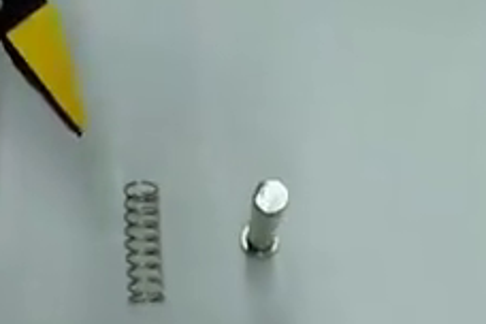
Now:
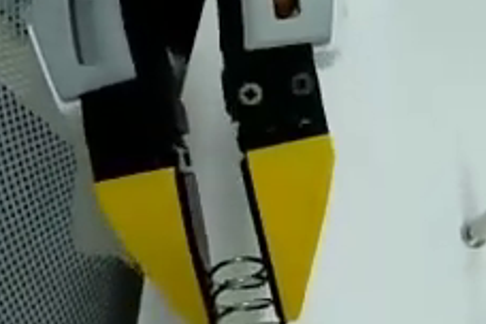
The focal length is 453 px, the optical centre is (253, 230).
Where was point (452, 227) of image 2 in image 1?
[227, 236]
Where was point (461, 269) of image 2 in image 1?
[240, 291]
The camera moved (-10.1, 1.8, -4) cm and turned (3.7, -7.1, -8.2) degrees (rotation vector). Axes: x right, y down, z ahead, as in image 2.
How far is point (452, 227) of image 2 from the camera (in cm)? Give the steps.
Match in image 1: (227, 236)
Lens distortion: too large to triangulate
Estimated depth ≈ 24.1 cm
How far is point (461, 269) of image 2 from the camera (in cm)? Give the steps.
Match in image 1: (240, 291)
Lens distortion: too large to triangulate
Estimated depth ≈ 23.2 cm
